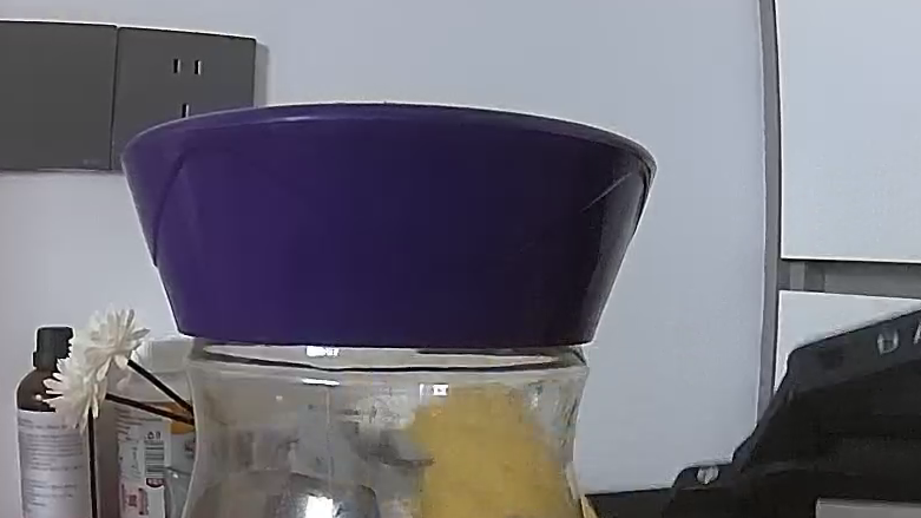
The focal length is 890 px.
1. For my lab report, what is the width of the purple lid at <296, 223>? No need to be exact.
3 cm.
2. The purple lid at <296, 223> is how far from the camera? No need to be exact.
12 cm.
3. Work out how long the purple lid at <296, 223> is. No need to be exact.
8 cm.
